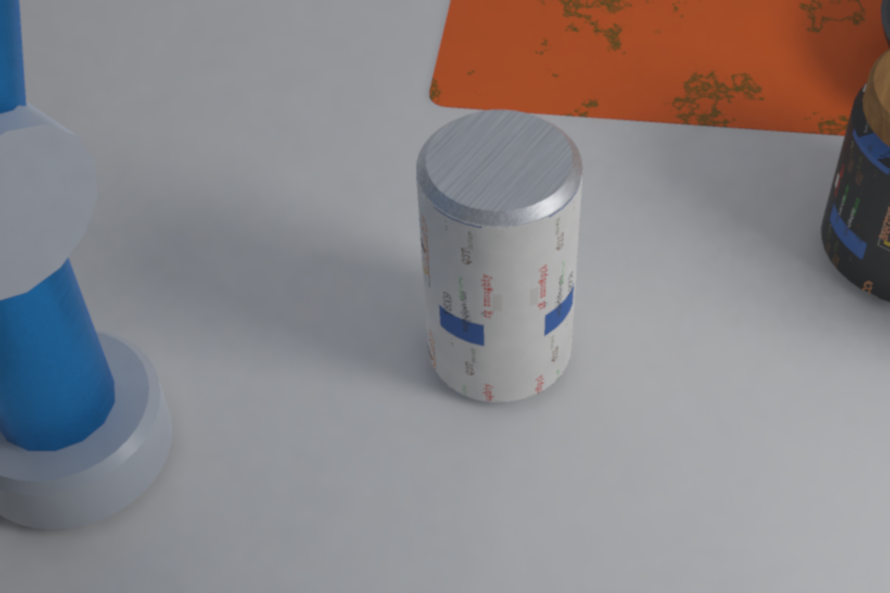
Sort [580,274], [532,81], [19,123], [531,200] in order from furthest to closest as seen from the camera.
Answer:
[532,81]
[580,274]
[531,200]
[19,123]

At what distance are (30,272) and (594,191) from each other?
316 mm

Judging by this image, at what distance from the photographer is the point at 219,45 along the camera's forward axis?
0.766 metres

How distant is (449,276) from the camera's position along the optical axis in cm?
53.4

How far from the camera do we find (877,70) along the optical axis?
1.893 feet

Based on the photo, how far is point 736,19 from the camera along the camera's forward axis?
0.764m

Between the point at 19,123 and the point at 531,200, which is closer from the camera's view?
the point at 19,123

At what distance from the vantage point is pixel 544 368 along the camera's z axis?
0.577m

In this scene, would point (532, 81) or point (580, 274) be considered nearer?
point (580, 274)

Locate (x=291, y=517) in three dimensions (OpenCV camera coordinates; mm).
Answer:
(-65, 93, 557)

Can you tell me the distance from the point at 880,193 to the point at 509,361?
7.06 inches

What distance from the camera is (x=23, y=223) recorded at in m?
0.442

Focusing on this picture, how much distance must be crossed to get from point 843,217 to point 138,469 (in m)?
0.336

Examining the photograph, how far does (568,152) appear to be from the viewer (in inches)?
20.47

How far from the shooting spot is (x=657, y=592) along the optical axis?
1.733 ft

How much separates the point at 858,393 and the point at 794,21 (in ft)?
0.872

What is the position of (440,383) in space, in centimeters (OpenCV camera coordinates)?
(-0.2, 4.0, 60.0)

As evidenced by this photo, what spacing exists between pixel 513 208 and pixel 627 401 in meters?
0.133

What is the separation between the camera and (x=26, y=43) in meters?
0.773

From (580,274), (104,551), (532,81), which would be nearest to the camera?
(104,551)

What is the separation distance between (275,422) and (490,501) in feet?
0.343

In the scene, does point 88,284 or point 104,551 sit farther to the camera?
point 88,284

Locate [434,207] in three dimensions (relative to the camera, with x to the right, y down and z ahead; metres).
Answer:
(-0.004, -0.035, 0.510)
